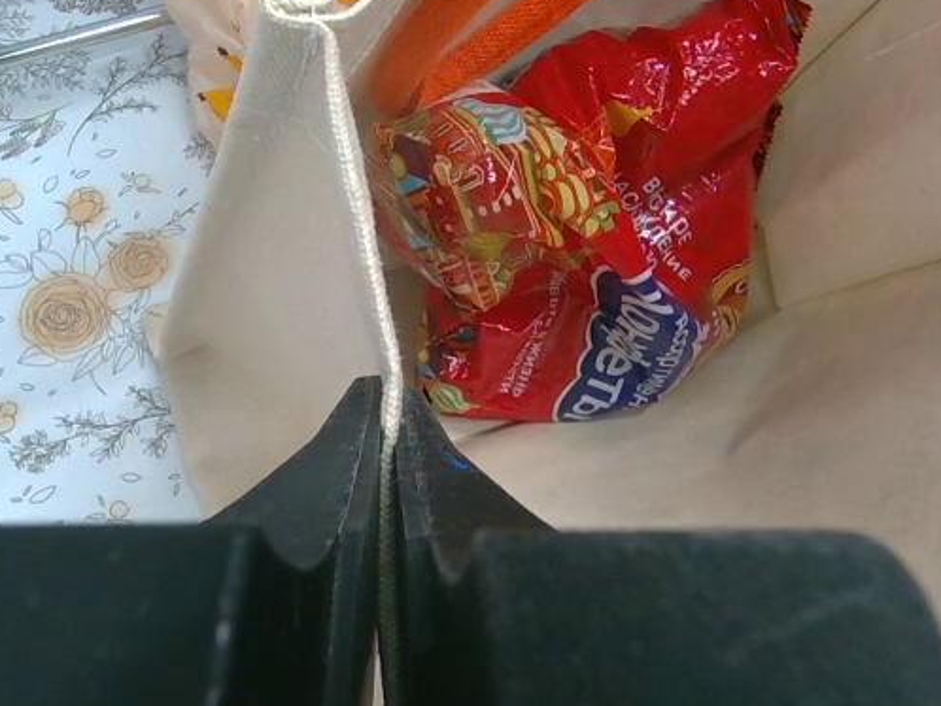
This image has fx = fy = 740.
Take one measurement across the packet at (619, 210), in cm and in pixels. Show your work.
True size ≈ 14.8 cm
Edges: (568, 43), (674, 385)
Size in pixels = √((674 - 568)² + (385 - 43)²) = 358 px
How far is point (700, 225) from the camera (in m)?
0.31
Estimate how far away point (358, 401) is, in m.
0.13
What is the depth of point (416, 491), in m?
0.09
